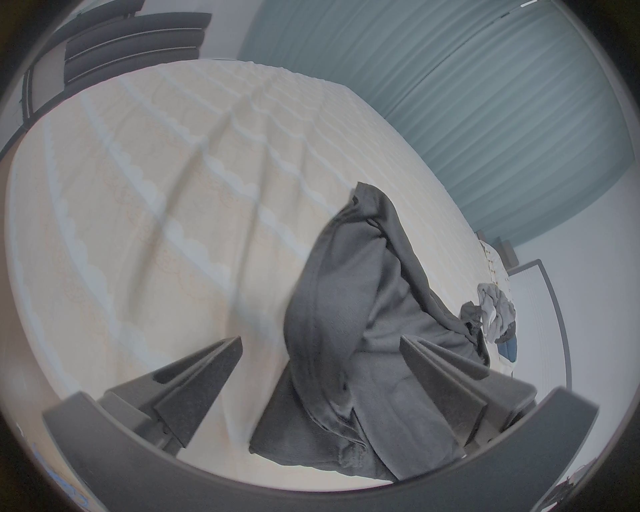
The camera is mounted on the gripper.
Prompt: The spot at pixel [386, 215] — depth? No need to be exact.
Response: 24 centimeters or so.

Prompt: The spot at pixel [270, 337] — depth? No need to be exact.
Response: 12 centimeters or so.

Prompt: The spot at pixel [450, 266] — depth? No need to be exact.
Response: 39 centimeters or so.

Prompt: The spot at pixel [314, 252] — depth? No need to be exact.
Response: 17 centimeters or so.

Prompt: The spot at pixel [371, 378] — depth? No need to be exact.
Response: 14 centimeters or so.

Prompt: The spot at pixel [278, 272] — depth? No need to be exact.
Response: 15 centimeters or so.

